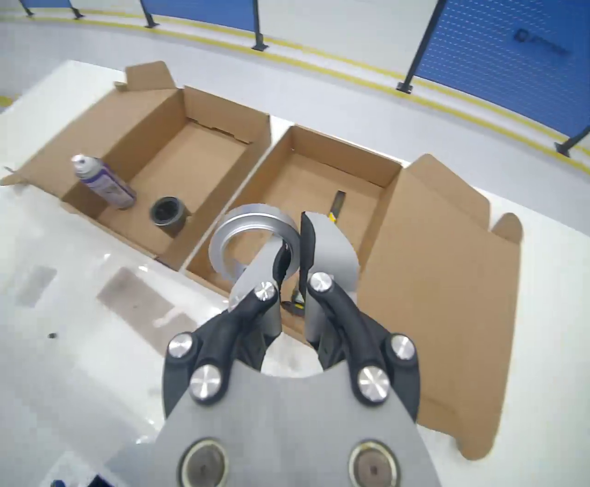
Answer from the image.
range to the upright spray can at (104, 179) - 32.9 cm
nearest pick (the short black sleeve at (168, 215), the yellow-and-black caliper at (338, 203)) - the short black sleeve
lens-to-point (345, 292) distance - 8.4 cm
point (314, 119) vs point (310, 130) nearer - point (310, 130)
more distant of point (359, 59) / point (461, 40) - point (359, 59)
